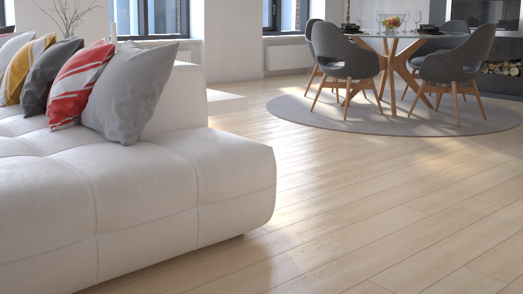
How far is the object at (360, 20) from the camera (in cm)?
543.8
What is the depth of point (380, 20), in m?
4.95
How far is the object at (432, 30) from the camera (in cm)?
482.3
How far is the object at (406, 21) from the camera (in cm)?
542.6
